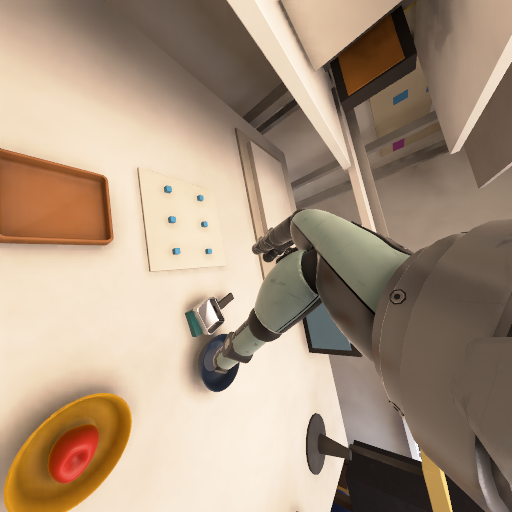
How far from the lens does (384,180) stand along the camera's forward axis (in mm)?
2120

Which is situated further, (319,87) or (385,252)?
(319,87)

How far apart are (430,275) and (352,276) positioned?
2.4cm

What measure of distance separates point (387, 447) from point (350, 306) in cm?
331.5

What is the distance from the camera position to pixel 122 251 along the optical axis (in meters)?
0.376

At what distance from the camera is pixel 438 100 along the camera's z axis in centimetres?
79.6

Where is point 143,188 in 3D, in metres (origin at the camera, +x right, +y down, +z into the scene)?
(-0.252, -0.151, 0.428)

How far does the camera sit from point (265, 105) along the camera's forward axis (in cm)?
90.5

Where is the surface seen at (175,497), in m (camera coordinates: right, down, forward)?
(-0.150, 0.450, 0.356)

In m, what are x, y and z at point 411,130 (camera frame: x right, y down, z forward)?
(1.041, -0.840, 1.277)

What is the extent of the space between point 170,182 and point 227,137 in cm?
38.8

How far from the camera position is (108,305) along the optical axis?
34.0cm

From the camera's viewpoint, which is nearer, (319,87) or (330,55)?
(330,55)

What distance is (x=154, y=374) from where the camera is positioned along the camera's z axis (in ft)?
1.222

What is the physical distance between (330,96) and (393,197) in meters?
1.801

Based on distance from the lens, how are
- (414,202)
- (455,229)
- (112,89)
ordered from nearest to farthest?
1. (112,89)
2. (455,229)
3. (414,202)

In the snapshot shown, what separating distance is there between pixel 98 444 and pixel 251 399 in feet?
1.211

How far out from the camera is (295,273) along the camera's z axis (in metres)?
0.088

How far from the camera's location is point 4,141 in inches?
11.25

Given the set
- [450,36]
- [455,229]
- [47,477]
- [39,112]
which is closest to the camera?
[47,477]

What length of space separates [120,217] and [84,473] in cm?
40.0

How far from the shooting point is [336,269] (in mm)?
71

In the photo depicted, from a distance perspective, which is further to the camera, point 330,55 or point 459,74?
point 459,74
